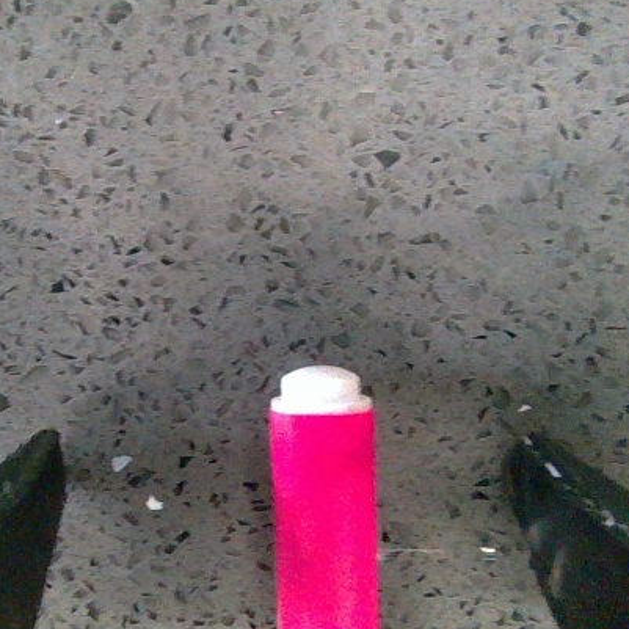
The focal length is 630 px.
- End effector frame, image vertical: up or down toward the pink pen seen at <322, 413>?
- Up, toward the pink pen seen at <322, 413>.
